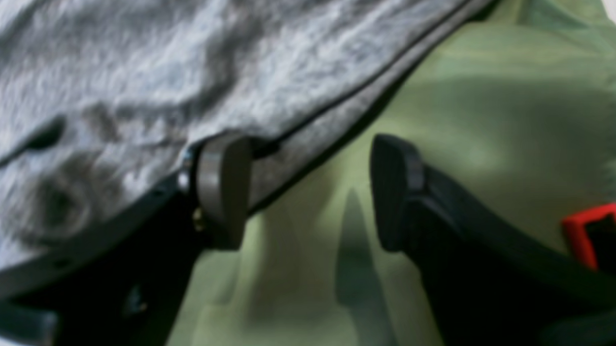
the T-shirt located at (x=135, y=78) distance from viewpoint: 141mm
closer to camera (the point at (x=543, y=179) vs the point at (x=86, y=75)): the point at (x=543, y=179)
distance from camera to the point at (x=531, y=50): 130mm
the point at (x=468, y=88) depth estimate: 130mm
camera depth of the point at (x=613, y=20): 155mm
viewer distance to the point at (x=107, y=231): 62mm
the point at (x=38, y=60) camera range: 147mm
